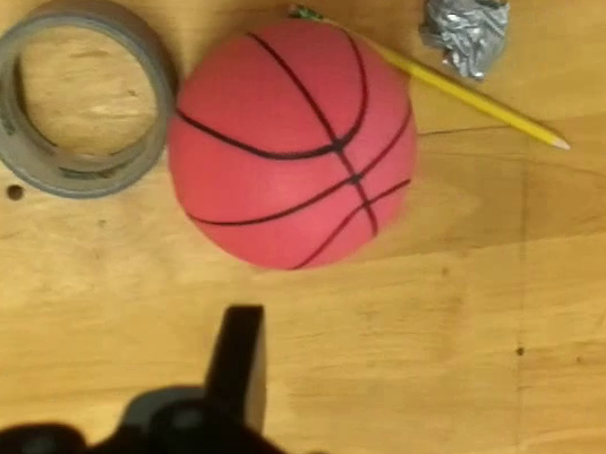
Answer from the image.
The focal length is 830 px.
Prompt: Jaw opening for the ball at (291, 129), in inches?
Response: Somewhere near 4.4 in.

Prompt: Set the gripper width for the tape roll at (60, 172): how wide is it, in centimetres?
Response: I'd estimate 9.6 cm.

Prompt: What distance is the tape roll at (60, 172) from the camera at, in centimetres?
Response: Roughly 42.1 cm from the viewpoint.

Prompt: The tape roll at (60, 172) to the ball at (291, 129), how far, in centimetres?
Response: Close to 14.4 cm.

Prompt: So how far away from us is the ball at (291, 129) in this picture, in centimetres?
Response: That's 34.5 cm.

